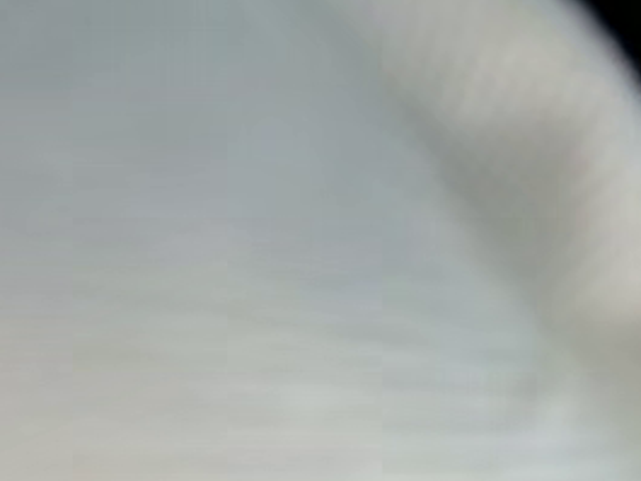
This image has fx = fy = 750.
Question: From where this photo was taken, how far away is the point at (308, 6) (centimetres)? Return JSON.
Answer: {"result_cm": 6.9}

Question: what is distance of the point at (472, 441) to the camera
[centimetres] Return JSON.
Answer: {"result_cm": 8.3}

Question: In this picture, how far from the camera is the point at (235, 264) (centimetres)? Return JSON.
Answer: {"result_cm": 7.5}

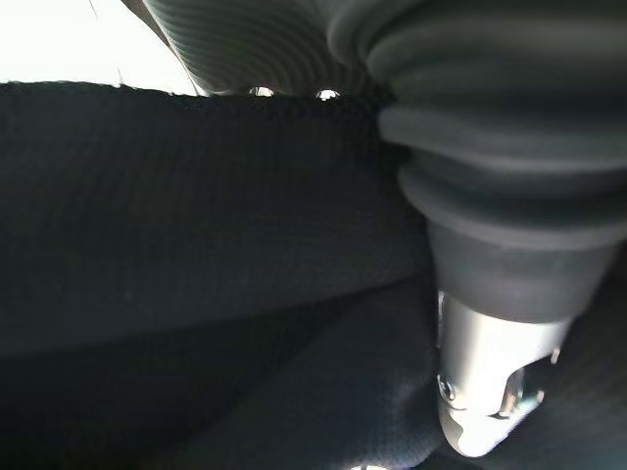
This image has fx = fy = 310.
Question: From where this photo was taken, how far away is the point at (432, 432) (centimetres)? Return JSON.
Answer: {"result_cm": 7.8}

Question: what is distance of the point at (594, 360) to the camera
[centimetres] Return JSON.
Answer: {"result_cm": 6.4}

Question: In this picture, how far from the camera is the point at (193, 23) (centimetres)? Return JSON.
Answer: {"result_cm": 6.8}

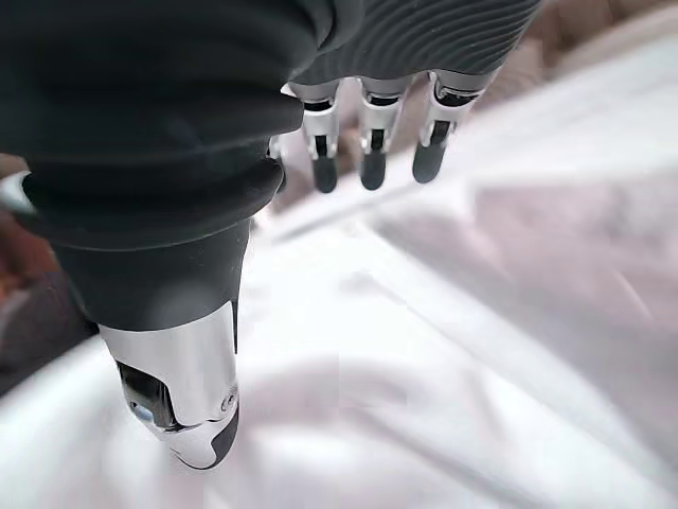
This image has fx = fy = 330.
Question: From where this photo was taken, how far away is the point at (21, 206) (centimetres)? Return JSON.
Answer: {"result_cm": 4.8}

Question: what is distance of the point at (263, 154) to the camera
[centimetres] Return JSON.
Answer: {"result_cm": 6.4}

Question: In this picture, how far from the camera is the point at (193, 421) (centimetres)? Return JSON.
Answer: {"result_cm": 8.9}

